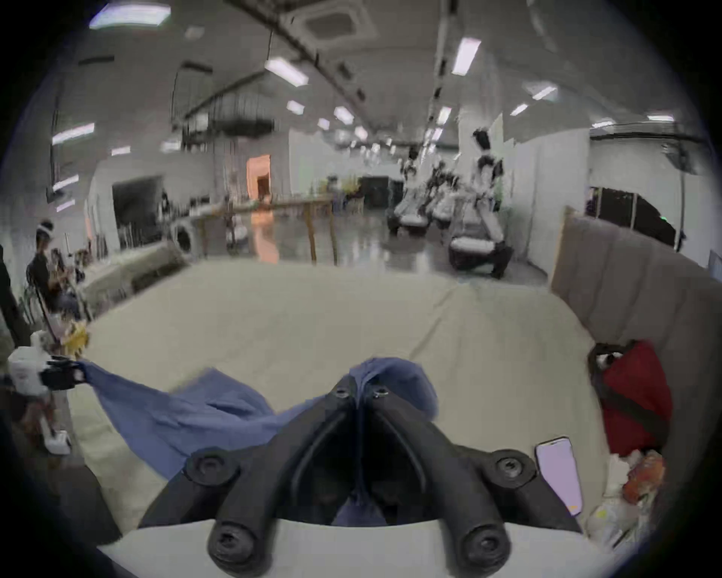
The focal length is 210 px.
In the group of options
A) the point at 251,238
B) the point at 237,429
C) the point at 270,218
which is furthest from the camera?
the point at 270,218

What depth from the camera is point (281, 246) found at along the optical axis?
3.50 m

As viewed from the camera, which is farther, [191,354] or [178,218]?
[178,218]

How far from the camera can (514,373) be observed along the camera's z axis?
35.7 cm

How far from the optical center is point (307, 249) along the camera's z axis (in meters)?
3.27

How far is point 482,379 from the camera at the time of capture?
1.192 ft

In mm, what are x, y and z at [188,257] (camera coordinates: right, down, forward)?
(-2332, -422, 2252)

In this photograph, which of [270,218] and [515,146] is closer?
[515,146]

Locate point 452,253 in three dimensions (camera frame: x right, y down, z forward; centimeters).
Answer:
(100.6, -38.9, 219.1)

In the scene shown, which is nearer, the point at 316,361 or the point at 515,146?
the point at 316,361

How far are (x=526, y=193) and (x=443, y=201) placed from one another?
210.8 cm

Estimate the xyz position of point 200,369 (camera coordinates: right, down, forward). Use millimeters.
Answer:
(-368, 185, 377)

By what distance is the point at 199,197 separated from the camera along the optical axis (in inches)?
219.30

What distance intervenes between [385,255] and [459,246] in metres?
1.01

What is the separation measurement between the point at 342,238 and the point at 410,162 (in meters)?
1.80

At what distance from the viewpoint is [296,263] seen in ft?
3.40

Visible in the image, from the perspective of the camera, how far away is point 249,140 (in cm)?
576.8

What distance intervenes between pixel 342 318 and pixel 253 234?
5.16 metres

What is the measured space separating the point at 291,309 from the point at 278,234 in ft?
14.62

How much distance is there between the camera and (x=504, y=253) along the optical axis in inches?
74.01

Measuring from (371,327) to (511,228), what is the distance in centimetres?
363.5

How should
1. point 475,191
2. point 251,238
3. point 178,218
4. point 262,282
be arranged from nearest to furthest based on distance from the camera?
point 262,282 < point 475,191 < point 178,218 < point 251,238

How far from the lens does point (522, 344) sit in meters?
0.43
